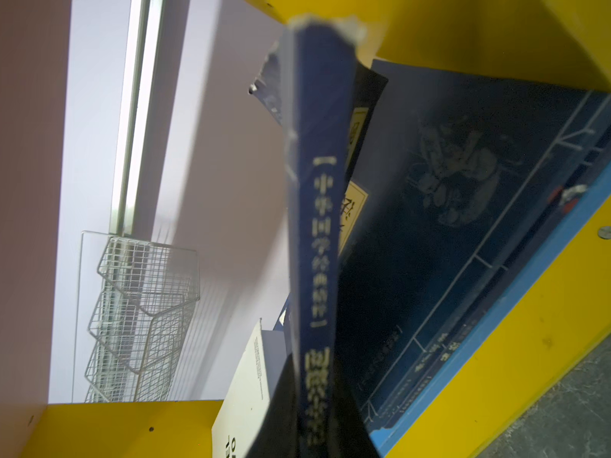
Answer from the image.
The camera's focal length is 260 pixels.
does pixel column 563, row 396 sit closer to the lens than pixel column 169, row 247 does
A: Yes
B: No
A
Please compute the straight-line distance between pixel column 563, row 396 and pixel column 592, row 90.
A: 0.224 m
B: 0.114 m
A
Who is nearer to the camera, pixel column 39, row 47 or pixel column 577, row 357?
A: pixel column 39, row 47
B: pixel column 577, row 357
A
